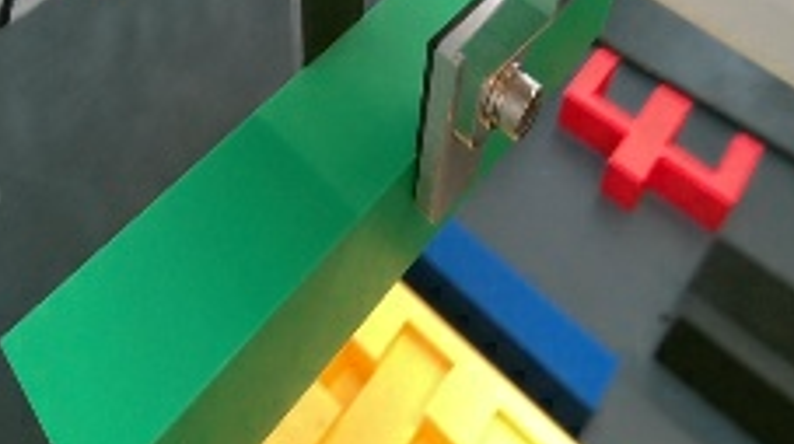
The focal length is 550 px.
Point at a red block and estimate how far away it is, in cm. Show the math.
Pixel: (641, 152)
Endpoints: (619, 199), (683, 95)
Span in pixels = √((683 - 619)² + (199 - 95)²) = 122 px
Real span ≈ 10.6 cm
Depth = focal length · real span / span in pixels = 550 · 10.6 / 122 = 47.8 cm
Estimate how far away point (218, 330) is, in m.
0.120
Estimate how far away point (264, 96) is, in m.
0.460
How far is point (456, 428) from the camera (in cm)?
33.5
